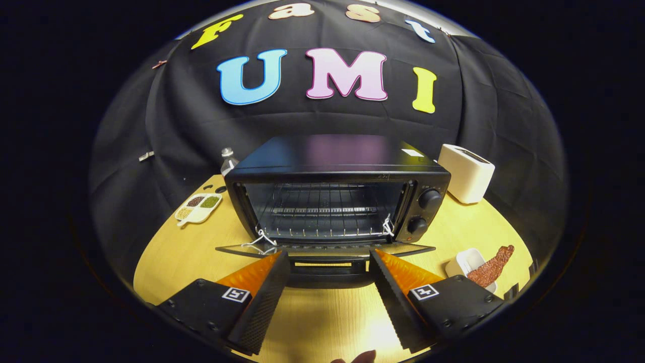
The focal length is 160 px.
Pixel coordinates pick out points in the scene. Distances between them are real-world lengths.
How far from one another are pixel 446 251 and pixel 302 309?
1.021ft

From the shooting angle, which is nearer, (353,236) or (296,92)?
(353,236)

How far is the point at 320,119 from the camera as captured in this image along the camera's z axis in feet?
2.13

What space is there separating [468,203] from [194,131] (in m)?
1.19

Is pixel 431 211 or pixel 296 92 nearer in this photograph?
pixel 431 211

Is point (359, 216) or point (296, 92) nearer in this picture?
point (359, 216)

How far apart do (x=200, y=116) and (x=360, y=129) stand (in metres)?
0.78

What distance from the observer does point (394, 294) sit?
2.82 inches

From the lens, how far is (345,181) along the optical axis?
0.20 meters

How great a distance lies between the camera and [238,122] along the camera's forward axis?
61.5 centimetres

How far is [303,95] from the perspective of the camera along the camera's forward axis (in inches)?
22.98

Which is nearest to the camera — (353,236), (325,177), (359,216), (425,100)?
(325,177)

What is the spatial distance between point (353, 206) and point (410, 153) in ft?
0.60

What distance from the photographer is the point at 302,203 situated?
0.39 m

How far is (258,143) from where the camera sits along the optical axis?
688 mm

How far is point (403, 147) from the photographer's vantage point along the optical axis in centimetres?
28.8

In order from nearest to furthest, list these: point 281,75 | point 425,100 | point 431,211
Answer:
point 431,211, point 281,75, point 425,100

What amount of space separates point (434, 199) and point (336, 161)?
0.16 meters

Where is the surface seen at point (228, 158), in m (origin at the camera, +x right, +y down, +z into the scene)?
(-0.248, -0.087, 0.355)

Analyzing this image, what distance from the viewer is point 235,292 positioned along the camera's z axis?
0.205ft

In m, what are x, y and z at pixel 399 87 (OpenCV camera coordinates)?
(0.333, -0.533, 0.570)

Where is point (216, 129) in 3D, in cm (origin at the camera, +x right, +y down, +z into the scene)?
(-52.6, -32.0, 60.4)

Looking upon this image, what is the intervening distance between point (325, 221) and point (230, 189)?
0.676ft
